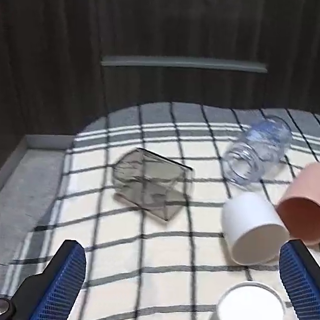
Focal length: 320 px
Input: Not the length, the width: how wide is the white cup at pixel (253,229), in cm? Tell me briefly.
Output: Around 6.6 centimeters, I'd say.
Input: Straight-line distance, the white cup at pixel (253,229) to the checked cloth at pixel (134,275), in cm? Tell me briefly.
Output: Somewhere around 14.1 centimeters.
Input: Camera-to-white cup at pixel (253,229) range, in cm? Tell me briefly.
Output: Roughly 31.7 centimeters from the viewpoint.
